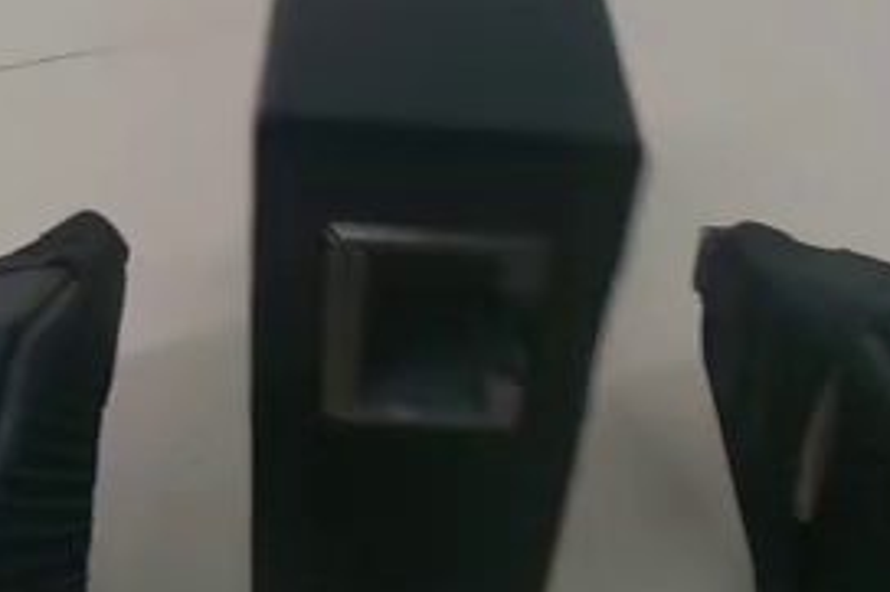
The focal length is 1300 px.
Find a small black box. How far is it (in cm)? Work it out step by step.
Position in the image: (433, 188)
Edges: (254, 254), (613, 280)
Apparent size = sqrt((613 - 254)**2 + (280 - 254)**2) = 360 px
Actual size ~ 2.0 cm
Distance from the camera = focal length * actual size / apparent size = 1300 * 2.0 / 360 = 7.2 cm
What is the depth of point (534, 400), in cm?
7.5
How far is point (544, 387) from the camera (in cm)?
7.4
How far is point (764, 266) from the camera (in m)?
0.092
